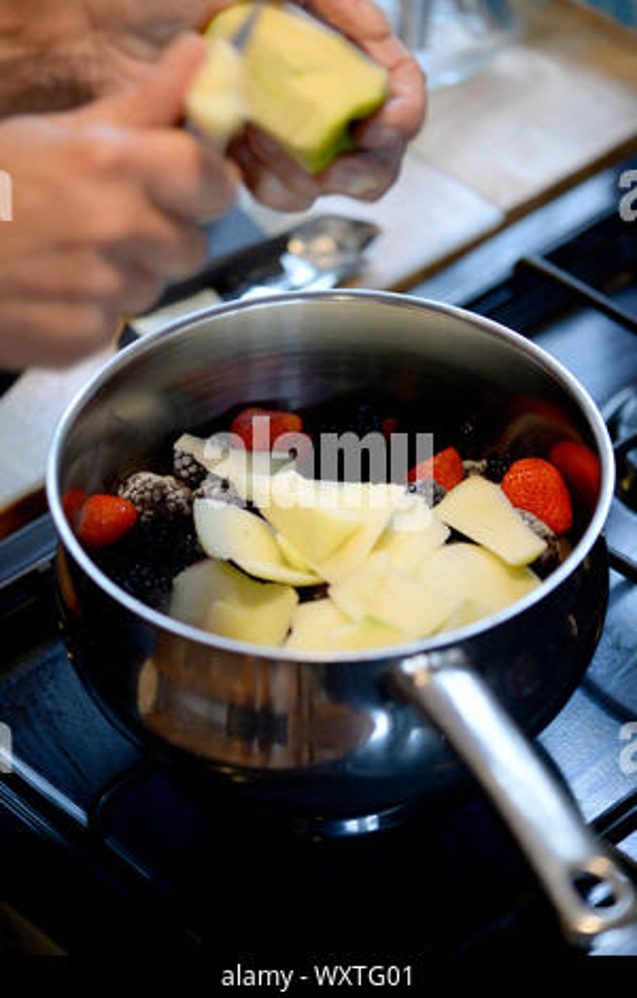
Estimate the apple chunk located at (328, 519)'s real width, not how big it looks in the image.
Answer: I'd say 1.5 inches.
I'd like the distance from the camera to the strawberry located at (540, 493).
Answer: Around 21.2 inches.
Now find how far the fruit in pan located at (232, 604) is from the strawberry located at (540, 493).
Answer: I get 4.2 inches.
